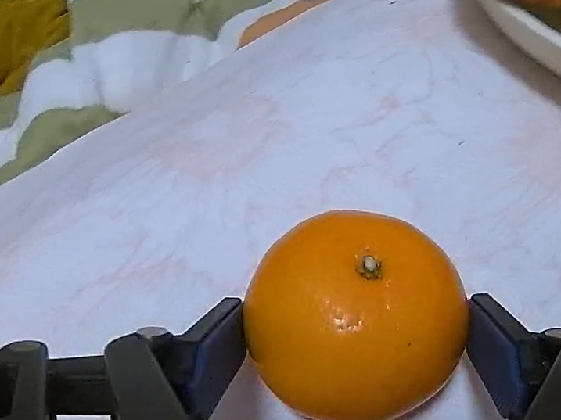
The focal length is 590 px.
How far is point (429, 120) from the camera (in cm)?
23.0
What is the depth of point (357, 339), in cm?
12.8
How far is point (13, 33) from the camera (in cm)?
50.7
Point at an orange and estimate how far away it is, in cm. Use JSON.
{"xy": [355, 307], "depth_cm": 13.0}
